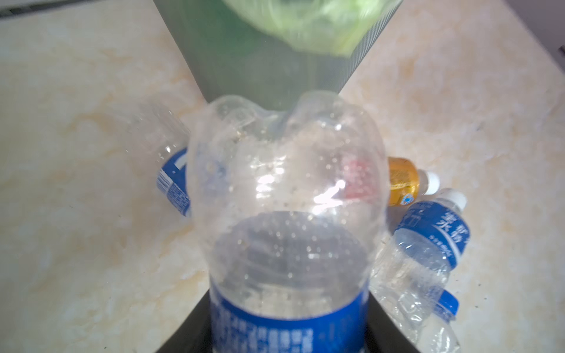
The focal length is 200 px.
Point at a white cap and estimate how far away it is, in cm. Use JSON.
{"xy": [432, 177], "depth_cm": 24.3}
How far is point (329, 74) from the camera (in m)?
0.168
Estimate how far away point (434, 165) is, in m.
0.299
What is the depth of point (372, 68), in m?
0.331
